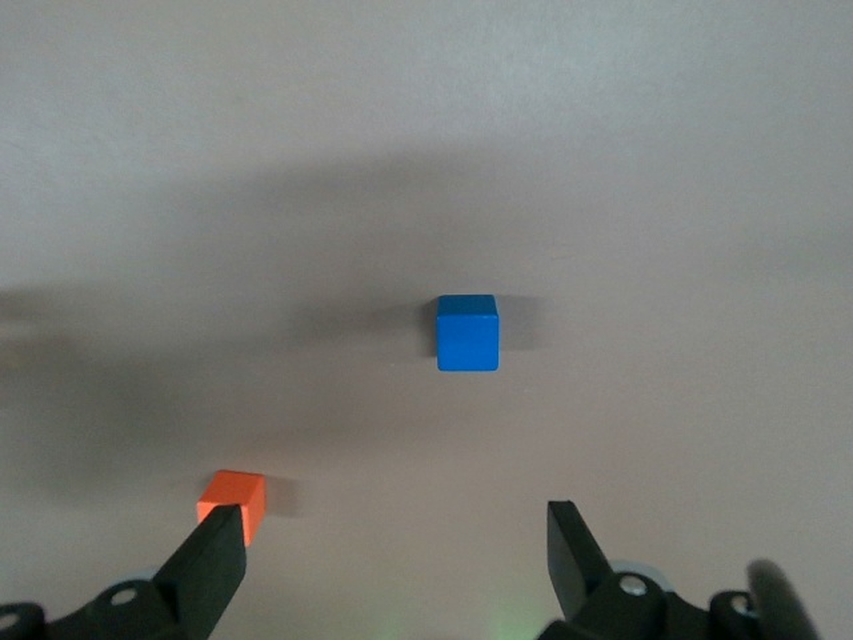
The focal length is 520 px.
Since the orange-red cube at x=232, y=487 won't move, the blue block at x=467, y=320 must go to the left in the image to meet it.
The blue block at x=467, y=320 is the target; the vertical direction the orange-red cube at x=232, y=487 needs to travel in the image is up.
